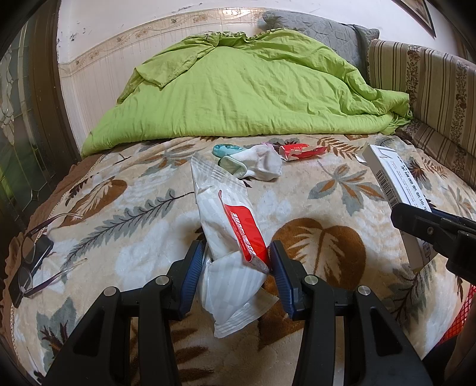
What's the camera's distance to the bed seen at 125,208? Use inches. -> 10.3
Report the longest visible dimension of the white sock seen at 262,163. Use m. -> 0.104
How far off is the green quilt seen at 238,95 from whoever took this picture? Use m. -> 0.484
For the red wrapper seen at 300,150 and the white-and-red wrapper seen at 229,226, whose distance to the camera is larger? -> red wrapper
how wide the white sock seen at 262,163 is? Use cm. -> 4.7
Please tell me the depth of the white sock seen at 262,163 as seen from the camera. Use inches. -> 11.4
